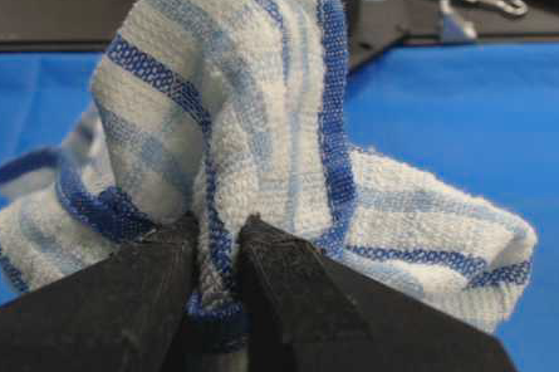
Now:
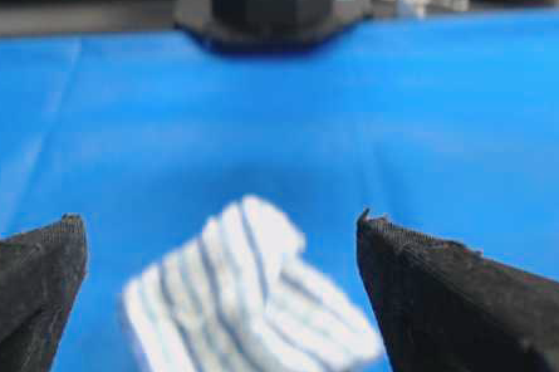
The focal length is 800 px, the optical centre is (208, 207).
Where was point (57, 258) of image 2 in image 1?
on the gripper
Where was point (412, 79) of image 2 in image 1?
[459, 146]
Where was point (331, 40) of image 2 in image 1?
[358, 73]
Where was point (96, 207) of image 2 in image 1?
hidden
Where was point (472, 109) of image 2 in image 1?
[537, 206]
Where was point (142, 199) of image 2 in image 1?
hidden
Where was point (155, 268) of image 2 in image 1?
out of view
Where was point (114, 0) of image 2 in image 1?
out of view
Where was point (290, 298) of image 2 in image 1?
out of view
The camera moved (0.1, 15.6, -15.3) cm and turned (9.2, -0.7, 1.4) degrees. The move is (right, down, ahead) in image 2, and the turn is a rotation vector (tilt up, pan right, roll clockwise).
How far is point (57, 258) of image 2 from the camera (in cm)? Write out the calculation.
Match in image 1: it moves with the camera, so can't triangulate
Estimated depth ~ 14.5 cm
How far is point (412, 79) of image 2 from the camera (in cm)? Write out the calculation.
Match in image 1: (459, 146)
Lens distortion: small
Without the rotation = (459, 146) rotated by (-9.2, 0.7, -1.4) degrees = (470, 268)
Disparity in y = 268 - 79 = 189 px
Pixels from centre = 268 - 207 = 61 px
Depth = (focal length * move down - pixels from centre * move ahead) / disparity = (800 * 15.6 - 61 * (-15.3)) / 189 = (12480 - (-933.3)) / 189 = 13413.3 / 189 = 71.0 cm
